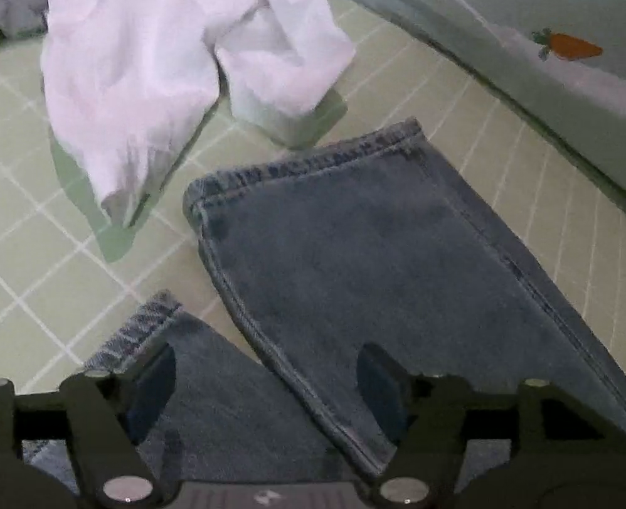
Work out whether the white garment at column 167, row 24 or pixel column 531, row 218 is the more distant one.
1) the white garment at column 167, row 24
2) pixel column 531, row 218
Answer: 2
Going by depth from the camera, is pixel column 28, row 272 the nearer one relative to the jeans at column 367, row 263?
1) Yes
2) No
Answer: 1
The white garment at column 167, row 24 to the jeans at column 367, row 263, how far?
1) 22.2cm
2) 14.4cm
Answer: 1
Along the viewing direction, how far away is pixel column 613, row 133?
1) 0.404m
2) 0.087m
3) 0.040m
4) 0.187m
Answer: 1
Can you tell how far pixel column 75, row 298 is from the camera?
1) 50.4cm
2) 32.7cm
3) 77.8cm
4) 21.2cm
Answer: 4
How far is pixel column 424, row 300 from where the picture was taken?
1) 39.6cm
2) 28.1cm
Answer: 2
